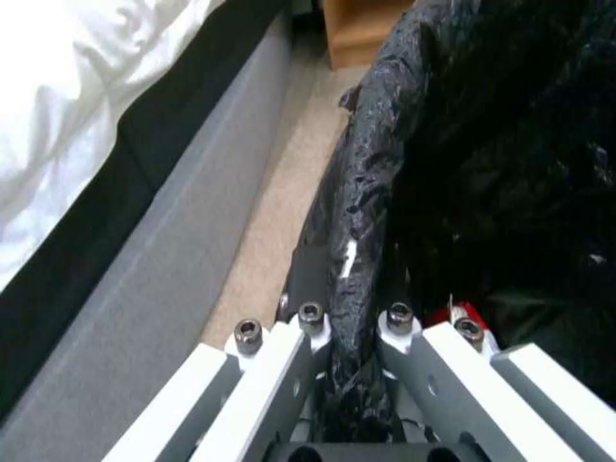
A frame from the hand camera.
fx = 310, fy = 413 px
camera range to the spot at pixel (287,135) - 865 mm
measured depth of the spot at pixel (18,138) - 278 mm
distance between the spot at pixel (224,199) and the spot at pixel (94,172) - 264 mm
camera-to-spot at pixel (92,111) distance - 343 mm
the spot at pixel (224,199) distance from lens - 609 mm
